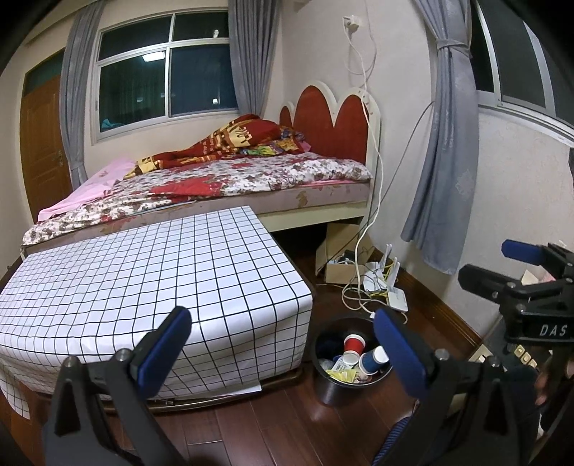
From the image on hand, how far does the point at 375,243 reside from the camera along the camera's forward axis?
49.09 inches

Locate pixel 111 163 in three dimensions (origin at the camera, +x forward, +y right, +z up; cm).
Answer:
(147.7, -156.2, 74.6)

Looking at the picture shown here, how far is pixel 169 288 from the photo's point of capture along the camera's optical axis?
42.5 centimetres

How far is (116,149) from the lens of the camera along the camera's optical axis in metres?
1.620

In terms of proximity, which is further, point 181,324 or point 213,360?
point 213,360

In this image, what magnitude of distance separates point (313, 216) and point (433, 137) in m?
0.677

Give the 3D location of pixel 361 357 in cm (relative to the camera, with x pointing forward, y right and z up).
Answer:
(54.9, 23.6, -33.1)

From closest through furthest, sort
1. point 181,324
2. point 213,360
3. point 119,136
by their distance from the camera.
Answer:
point 181,324, point 213,360, point 119,136

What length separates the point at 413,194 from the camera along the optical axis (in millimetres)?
908

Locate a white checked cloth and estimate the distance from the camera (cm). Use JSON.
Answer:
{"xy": [144, 280], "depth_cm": 44.7}

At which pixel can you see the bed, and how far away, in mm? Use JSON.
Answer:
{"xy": [233, 179], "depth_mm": 888}

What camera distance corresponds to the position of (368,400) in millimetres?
552

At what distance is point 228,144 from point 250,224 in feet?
3.815

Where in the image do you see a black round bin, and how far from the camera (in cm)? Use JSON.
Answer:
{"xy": [330, 389], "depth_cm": 49.0}

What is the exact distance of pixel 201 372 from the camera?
15.68 inches

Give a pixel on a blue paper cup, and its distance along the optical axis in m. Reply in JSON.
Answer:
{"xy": [373, 360], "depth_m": 0.492}

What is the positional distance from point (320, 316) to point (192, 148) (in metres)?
1.618

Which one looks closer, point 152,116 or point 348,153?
point 348,153

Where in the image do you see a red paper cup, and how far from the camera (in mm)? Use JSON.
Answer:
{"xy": [353, 345], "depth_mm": 586}

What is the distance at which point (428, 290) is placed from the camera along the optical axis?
899 mm

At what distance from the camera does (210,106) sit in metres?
1.875

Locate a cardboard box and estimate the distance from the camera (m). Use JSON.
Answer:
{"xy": [341, 265], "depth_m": 1.044}

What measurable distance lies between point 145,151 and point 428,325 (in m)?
2.621
